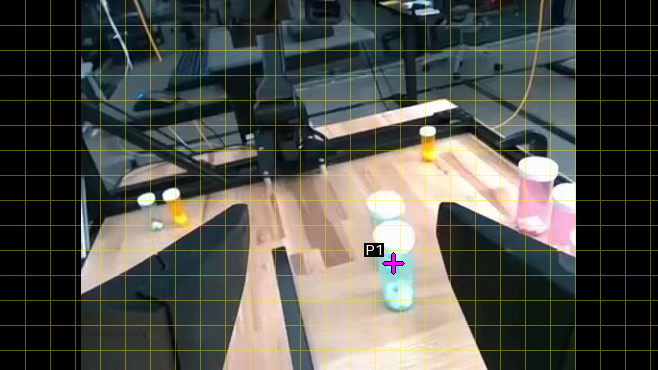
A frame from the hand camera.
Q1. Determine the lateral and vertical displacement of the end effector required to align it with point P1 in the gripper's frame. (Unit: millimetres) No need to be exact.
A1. Right 42 mm; down 102 mm

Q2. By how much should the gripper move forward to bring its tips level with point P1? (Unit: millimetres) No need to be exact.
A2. 117 mm

